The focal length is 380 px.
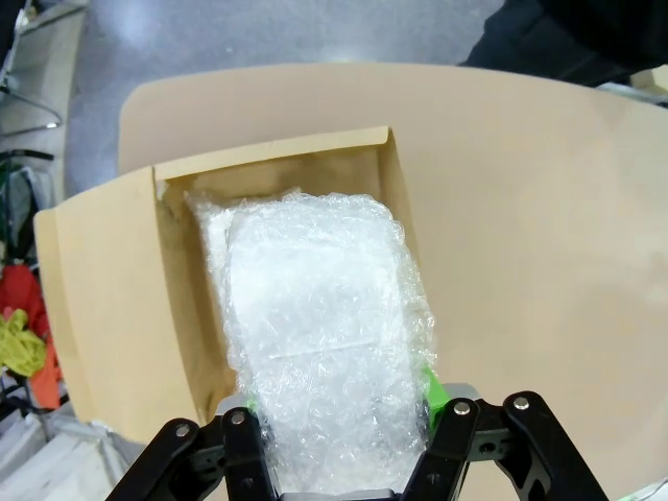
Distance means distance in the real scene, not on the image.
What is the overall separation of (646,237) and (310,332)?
1.516 ft

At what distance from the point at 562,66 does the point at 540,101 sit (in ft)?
0.901

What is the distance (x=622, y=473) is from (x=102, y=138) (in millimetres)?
1754

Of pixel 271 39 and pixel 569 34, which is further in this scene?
pixel 271 39

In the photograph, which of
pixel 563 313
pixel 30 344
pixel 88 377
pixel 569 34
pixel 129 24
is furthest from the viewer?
pixel 129 24

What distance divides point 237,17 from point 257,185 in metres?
1.202

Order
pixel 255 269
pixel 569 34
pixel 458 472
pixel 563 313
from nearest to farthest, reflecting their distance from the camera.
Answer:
pixel 458 472 < pixel 255 269 < pixel 563 313 < pixel 569 34

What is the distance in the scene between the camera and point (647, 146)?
343mm

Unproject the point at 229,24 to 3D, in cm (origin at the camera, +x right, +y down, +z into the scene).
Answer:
(-39.7, -85.7, 117.9)

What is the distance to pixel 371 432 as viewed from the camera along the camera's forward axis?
0.110 meters

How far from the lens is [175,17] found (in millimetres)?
1169

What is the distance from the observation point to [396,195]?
290mm

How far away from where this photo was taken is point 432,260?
1.169 ft

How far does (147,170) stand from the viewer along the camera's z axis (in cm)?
26.3

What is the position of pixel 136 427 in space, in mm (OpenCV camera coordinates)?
(-191, 163, 301)

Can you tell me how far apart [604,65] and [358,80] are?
0.447 m

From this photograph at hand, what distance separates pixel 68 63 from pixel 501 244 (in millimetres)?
1745

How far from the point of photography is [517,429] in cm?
9.1

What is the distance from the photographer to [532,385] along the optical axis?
37.2 centimetres

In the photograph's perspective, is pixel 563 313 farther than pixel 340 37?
No

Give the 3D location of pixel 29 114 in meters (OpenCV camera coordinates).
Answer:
(-1.345, -0.624, 1.181)

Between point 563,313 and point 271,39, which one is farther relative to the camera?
point 271,39

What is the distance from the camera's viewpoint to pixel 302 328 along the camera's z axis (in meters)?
0.108
